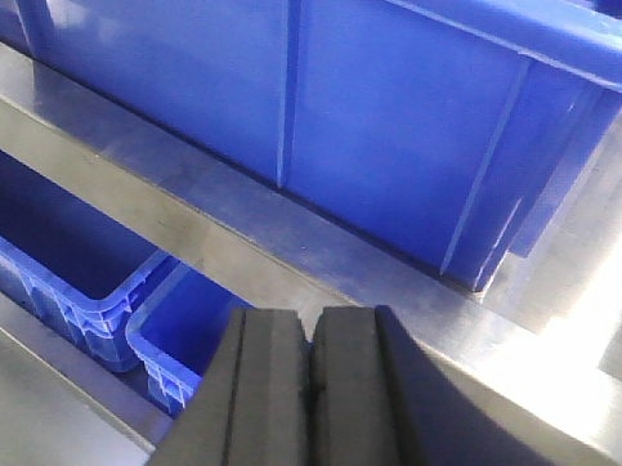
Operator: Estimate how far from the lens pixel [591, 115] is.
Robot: Around 9.8 inches.
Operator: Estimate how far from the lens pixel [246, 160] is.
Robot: Around 14.2 inches.
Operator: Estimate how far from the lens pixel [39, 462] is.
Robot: Around 41.5 inches.
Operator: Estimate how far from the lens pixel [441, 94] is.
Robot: Around 10.3 inches.
